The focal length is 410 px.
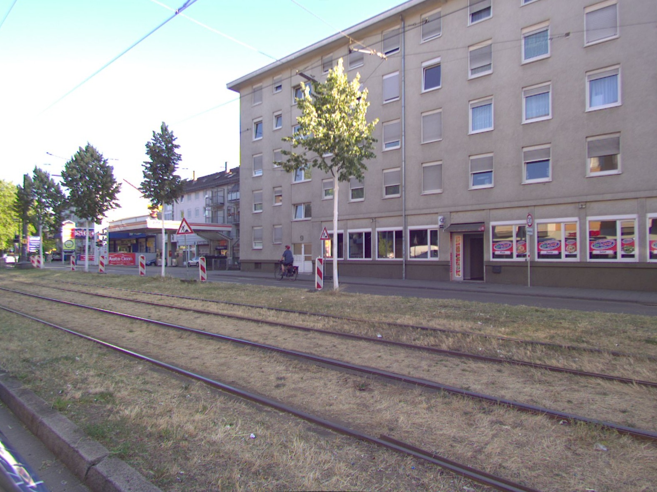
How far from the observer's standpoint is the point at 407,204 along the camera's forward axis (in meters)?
22.6

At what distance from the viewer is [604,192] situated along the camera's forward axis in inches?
661

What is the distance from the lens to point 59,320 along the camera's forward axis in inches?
348

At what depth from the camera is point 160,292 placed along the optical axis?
15819mm

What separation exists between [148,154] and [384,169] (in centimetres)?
1257

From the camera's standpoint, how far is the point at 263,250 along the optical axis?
3042 centimetres

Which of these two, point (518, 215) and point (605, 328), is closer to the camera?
point (605, 328)

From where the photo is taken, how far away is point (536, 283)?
727 inches

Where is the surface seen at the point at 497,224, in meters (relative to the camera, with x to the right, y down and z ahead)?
(8.08, -0.98, 19.65)

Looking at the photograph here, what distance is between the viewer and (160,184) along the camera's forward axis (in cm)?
2025

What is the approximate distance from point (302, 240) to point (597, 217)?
55.6ft

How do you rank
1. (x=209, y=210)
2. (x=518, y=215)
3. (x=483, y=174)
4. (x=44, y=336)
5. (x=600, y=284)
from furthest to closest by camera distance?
(x=209, y=210)
(x=483, y=174)
(x=518, y=215)
(x=600, y=284)
(x=44, y=336)

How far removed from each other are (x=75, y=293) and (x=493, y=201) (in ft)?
60.1

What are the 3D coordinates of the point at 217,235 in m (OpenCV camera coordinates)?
(-15.41, -1.39, 56.80)

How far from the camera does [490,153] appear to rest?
19.9 meters

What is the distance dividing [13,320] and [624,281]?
65.5 feet

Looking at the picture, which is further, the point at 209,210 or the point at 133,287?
the point at 209,210

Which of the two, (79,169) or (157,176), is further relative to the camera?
(79,169)

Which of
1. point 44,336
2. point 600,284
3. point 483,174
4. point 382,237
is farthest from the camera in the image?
point 382,237

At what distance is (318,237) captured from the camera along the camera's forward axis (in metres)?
26.9

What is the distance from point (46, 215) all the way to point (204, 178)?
4154 centimetres

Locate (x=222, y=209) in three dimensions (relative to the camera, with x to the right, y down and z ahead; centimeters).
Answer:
(-1551, -520, 6006)

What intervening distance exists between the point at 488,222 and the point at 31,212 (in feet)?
107
